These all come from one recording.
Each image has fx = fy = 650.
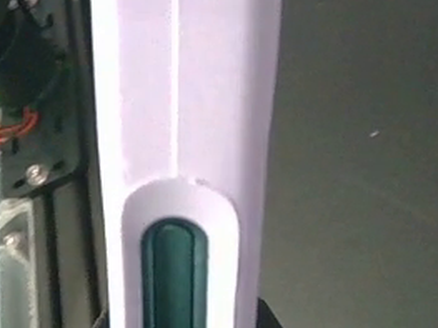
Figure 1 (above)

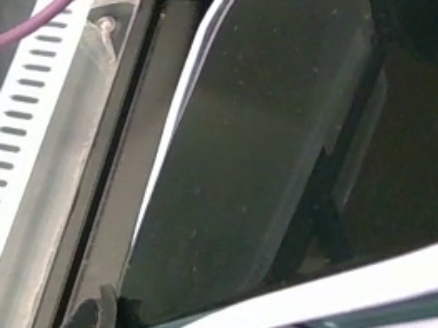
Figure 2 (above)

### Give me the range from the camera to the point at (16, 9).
42.4cm.

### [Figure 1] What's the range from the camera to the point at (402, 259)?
34.5cm.

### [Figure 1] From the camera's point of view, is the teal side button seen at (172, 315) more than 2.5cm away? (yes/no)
Yes.

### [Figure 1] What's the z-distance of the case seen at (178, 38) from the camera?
4.9cm.

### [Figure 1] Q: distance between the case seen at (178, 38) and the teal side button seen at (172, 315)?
2.5cm.

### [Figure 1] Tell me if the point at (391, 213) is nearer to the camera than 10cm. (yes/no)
No.

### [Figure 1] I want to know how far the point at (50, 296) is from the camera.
42.6cm.

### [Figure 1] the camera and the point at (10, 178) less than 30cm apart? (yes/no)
No.

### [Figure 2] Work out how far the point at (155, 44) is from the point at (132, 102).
4.2cm.

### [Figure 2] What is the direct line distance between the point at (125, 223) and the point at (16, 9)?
17.3cm.

